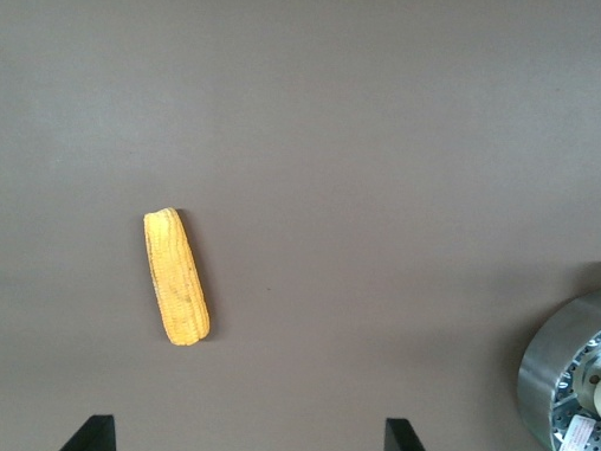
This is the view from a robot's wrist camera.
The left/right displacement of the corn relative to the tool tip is 3.9 inches to the left.
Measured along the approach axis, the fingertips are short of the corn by 13.5 inches.
